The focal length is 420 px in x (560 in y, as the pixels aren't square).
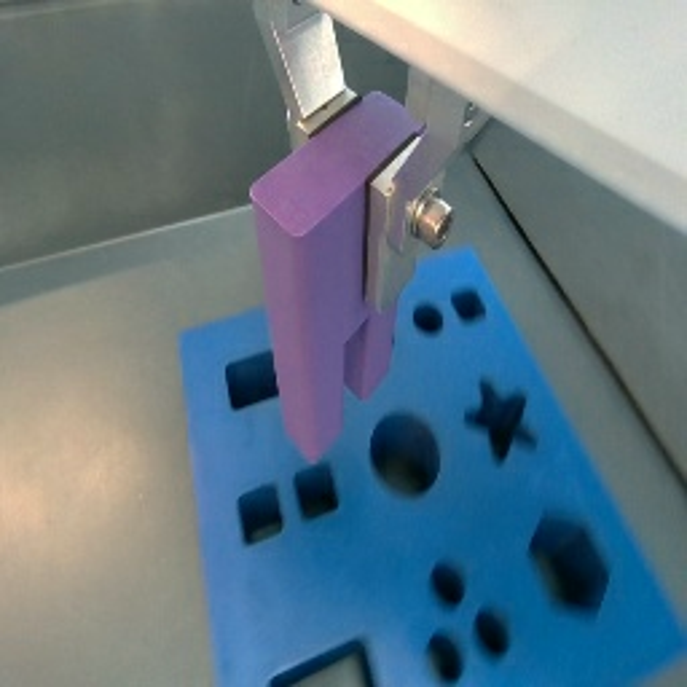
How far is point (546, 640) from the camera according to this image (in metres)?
0.206

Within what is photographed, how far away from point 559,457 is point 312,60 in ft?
0.735

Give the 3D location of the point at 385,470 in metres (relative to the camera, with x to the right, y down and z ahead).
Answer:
(0.034, 0.066, 0.289)

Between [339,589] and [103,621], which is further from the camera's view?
[103,621]

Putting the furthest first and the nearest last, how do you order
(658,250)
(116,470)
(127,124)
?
1. (127,124)
2. (658,250)
3. (116,470)

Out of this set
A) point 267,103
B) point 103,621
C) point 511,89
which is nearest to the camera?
point 511,89

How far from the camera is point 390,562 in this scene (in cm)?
22.2

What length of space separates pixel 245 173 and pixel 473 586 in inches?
13.11

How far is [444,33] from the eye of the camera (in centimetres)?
7.2

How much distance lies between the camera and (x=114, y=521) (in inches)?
10.83

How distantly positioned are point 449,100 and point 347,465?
17.7cm

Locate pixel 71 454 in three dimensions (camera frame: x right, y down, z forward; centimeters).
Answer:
(-18.8, 6.0, 29.5)

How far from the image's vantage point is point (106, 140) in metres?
0.356

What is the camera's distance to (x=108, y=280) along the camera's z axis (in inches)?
14.68

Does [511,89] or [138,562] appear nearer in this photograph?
[511,89]

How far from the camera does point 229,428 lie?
0.254 meters

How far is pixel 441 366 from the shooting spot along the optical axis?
0.280 m

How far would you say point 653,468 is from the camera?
303 millimetres

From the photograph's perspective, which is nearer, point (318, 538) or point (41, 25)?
point (318, 538)

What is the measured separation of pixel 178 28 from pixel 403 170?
0.311m

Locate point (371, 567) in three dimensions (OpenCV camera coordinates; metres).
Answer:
(0.019, 0.089, 0.220)

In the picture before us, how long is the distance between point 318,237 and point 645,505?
305mm

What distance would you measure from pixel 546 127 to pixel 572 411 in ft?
0.999
